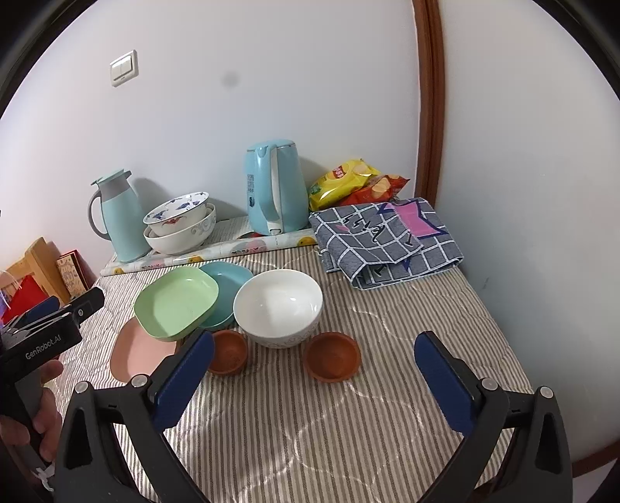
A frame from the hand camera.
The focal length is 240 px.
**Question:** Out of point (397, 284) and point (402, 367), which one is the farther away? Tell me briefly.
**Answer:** Point (397, 284) is farther.

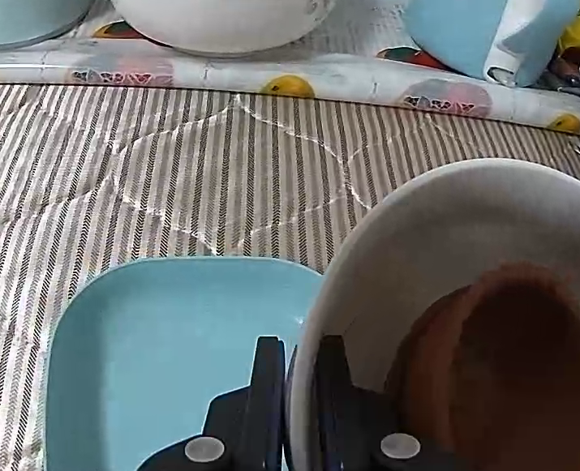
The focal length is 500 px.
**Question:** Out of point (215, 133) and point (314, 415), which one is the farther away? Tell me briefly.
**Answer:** Point (215, 133) is farther.

